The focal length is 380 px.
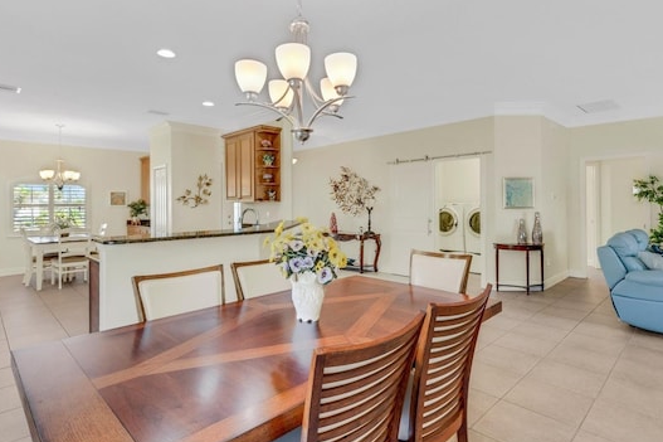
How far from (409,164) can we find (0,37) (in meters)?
5.11

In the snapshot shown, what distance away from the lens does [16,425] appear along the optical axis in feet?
7.57

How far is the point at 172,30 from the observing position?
2841 millimetres

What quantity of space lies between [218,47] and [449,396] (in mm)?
3045

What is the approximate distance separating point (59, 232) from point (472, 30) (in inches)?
250

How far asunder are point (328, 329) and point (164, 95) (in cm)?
393

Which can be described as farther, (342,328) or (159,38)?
(159,38)

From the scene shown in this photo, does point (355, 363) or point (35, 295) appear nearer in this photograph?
point (355, 363)

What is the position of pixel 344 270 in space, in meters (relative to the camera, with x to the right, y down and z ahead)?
(0.24, 0.90, 7.07)

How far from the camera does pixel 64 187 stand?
7665 millimetres

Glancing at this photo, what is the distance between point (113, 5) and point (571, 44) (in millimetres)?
3540

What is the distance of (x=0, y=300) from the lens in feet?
16.9

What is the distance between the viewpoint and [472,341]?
5.29 feet

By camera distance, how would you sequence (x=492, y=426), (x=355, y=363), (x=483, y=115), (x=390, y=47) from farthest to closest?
(x=483, y=115), (x=390, y=47), (x=492, y=426), (x=355, y=363)

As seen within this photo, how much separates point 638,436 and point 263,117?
5.15 meters

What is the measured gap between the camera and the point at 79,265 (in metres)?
6.06

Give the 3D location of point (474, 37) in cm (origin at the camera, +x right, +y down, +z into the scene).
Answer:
(116, -149, 295)

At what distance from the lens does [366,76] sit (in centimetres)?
387

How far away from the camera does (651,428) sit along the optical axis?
2130mm

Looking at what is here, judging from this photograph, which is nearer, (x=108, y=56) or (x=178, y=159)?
(x=108, y=56)

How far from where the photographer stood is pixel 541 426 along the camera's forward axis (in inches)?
85.9

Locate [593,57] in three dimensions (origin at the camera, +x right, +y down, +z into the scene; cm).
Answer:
(241, -151, 332)

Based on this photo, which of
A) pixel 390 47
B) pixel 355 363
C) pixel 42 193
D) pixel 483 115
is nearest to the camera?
pixel 355 363
